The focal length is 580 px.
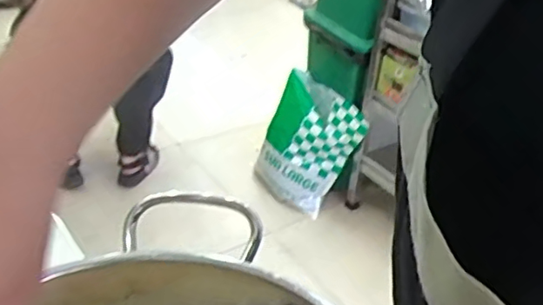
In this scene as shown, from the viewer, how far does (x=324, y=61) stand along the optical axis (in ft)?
6.002

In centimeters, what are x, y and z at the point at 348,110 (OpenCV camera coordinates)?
(23.9, -13.0, 177.4)

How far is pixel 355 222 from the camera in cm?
188.1

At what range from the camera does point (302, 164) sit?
1861 millimetres

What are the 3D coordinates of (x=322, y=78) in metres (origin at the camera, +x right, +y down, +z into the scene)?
(0.164, -0.238, 1.842)

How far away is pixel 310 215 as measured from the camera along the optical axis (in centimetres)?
189.3

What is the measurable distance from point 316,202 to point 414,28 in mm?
670

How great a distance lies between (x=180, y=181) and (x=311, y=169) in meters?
0.551

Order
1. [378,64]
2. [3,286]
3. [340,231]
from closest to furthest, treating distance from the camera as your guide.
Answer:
[3,286] < [378,64] < [340,231]

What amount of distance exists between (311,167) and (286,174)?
97mm

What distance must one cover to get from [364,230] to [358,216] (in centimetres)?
6.3

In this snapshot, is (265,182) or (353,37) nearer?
(353,37)

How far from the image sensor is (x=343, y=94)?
1.784 meters

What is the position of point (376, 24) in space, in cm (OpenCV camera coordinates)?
(30.3, -37.0, 164.2)

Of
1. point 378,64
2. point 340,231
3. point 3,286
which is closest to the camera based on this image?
point 3,286

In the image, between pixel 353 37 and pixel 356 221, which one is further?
pixel 356 221

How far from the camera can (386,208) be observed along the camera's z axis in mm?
1912

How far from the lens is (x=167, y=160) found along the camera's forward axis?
2039mm

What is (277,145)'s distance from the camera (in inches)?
75.08

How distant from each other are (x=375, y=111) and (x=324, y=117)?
0.188 meters

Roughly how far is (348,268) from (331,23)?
740 mm

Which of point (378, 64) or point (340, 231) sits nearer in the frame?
point (378, 64)

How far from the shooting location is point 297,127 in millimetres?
1903
